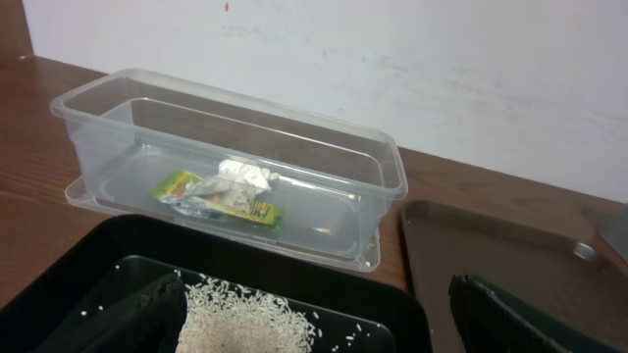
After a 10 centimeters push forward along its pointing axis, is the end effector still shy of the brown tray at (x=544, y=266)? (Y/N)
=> Y.
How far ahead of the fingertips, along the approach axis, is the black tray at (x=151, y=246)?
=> Around 15.1 centimeters to go.
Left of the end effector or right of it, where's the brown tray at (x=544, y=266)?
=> Confirmed: right.
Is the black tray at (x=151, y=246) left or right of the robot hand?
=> The black tray at (x=151, y=246)? left.
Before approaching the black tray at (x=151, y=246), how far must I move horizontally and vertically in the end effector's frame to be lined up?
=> The gripper should go 14.4 centimeters left and 10.5 centimeters down.
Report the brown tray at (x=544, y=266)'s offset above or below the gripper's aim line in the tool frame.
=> Move 21.1 centimeters down.
